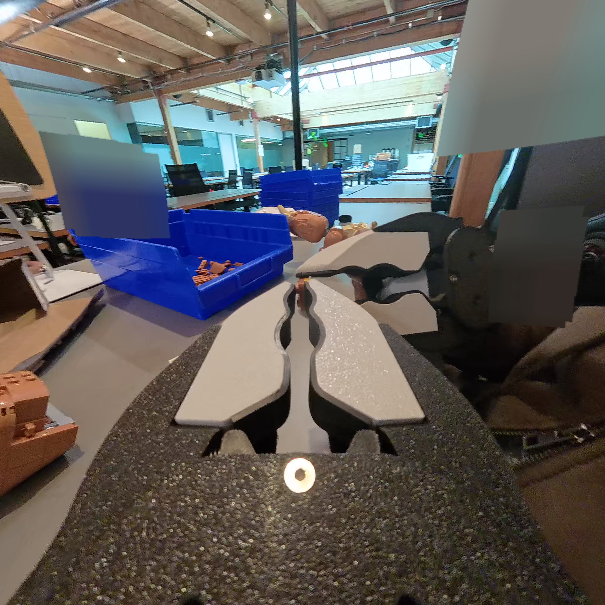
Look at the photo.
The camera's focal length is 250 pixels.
Prompt: The point at column 272, row 444 — depth?
[A] 0.180 meters [B] 0.299 meters
Response: [A]

Prompt: Is it the brown brick model near column 26, row 422 or the point at column 324, row 354 that's farther from the camera?
[A] the brown brick model near column 26, row 422 [B] the point at column 324, row 354
Response: [A]

Prompt: What's the camera depth reading for the point at column 99, row 31?
[A] 2.027 meters [B] 9.144 meters [C] 4.306 meters
Response: [C]

Prompt: What's the distance to the point at column 384, row 419 from the camera position?
[A] 0.154 meters [B] 0.041 meters [C] 0.099 meters [D] 0.064 meters
Response: [D]

Prompt: Please compute the straight-line distance between the brown brick model near column 26, row 422 and the point at column 384, row 419.
[A] 0.219 meters [B] 0.354 meters
Response: [A]

Prompt: Which object, the point at column 464, row 222 or the point at column 212, row 2, has more distance to the camera?
[A] the point at column 464, row 222 [B] the point at column 212, row 2
Response: [B]

